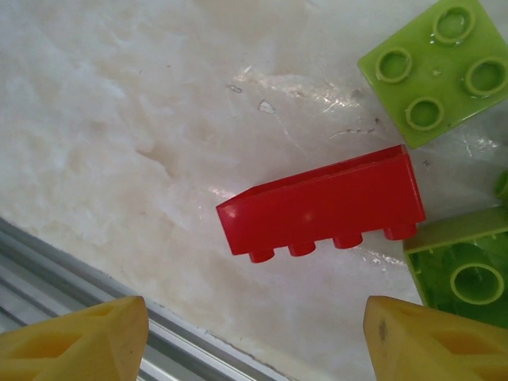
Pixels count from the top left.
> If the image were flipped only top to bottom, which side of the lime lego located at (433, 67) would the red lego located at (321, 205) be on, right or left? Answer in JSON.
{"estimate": "left"}
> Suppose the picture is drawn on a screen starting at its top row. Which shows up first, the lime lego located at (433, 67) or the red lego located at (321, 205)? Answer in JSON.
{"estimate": "the lime lego"}
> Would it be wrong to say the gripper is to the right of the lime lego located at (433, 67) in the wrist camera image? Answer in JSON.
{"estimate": "yes"}
